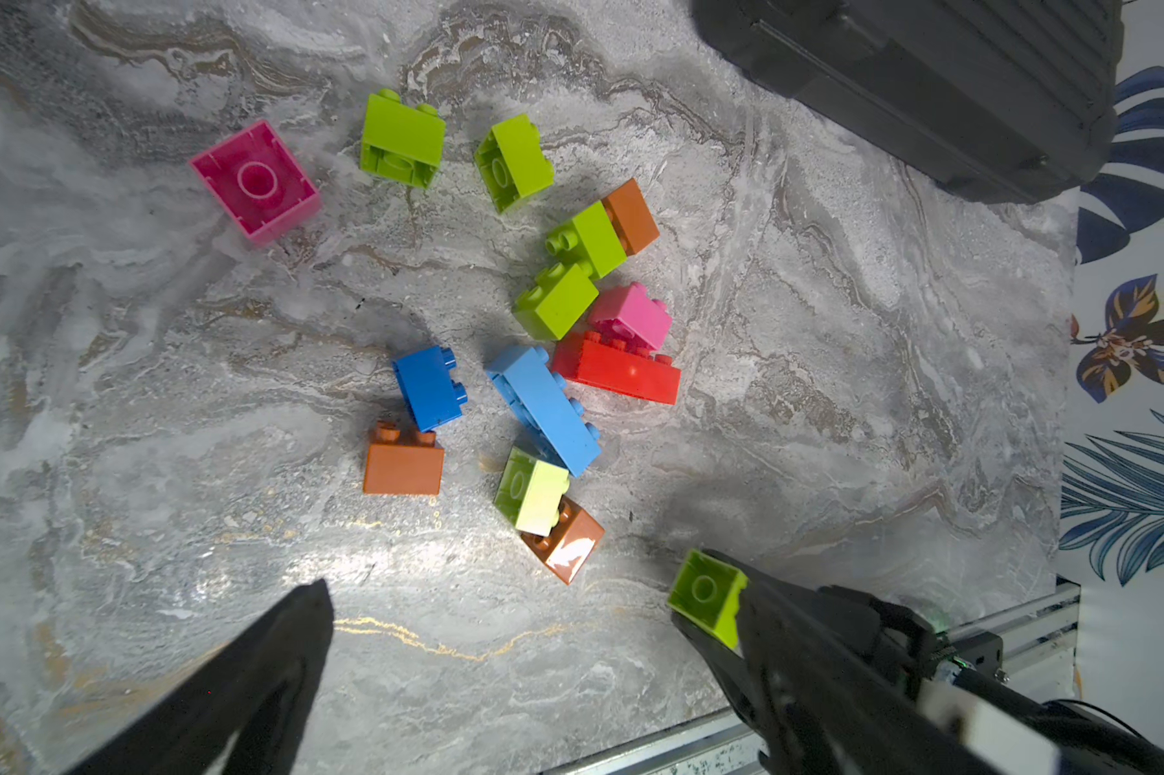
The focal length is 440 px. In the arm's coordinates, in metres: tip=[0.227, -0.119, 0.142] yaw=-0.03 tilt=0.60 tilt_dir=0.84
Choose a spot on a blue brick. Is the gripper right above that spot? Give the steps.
Blue brick: pixel (436, 398)
Spot straight below the gripper: (437, 485)
Gap right in the image ≈ 0.000 m
Gap up in the image ≈ 0.036 m
Image right, in the arm's axes = (cos(yaw), sin(yaw)) = (cos(-0.03), sin(-0.03)) = (1.000, -0.030)
Image up, in the arm's axes = (-sin(yaw), cos(yaw)) = (0.030, 1.000)
Move = gap right × image right + gap up × image up = 0.000 × (1.000, -0.030) + 0.036 × (0.030, 1.000) = (0.001, 0.036) m
New position = tip + move = (0.227, -0.119) + (0.001, 0.036) = (0.228, -0.083) m
Distance to move = √(0.001² + 0.036²) = 0.036 m
Lined up (within 0.02 m)? 0.036 ≥ 0.02, so no
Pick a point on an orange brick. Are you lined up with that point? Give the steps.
Orange brick: pixel (406, 455)
Spot straight below the gripper: (437, 485)
Gap right in the image ≈ -0.013 m
Gap up in the image ≈ 0.014 m
Image right, in the arm's axes = (cos(yaw), sin(yaw)) = (cos(-0.03), sin(-0.03)) = (1.000, -0.030)
Image up, in the arm's axes = (-sin(yaw), cos(yaw)) = (0.030, 1.000)
Move = gap right × image right + gap up × image up = -0.013 × (1.000, -0.030) + 0.014 × (0.030, 1.000) = (-0.013, 0.014) m
New position = tip + move = (0.227, -0.119) + (-0.013, 0.014) = (0.214, -0.105) m
Distance to move = √((-0.013)² + 0.014²) = 0.019 m
Lined up (within 0.02 m)? 0.019 < 0.02, so yes
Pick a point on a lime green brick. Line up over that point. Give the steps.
Lime green brick: pixel (402, 134)
Spot straight below the gripper: (437, 485)
Gap right in the image ≈ -0.014 m
Gap up in the image ≈ 0.139 m
Image right, in the arm's axes = (cos(yaw), sin(yaw)) = (cos(-0.03), sin(-0.03)) = (1.000, -0.030)
Image up, in the arm's axes = (-sin(yaw), cos(yaw)) = (0.030, 1.000)
Move = gap right × image right + gap up × image up = -0.014 × (1.000, -0.030) + 0.139 × (0.030, 1.000) = (-0.010, 0.139) m
New position = tip + move = (0.227, -0.119) + (-0.010, 0.139) = (0.217, 0.020) m
Distance to move = √((-0.010)² + 0.139²) = 0.139 m
Lined up to begin with (within 0.02 m)? 0.139 ≥ 0.02, so no
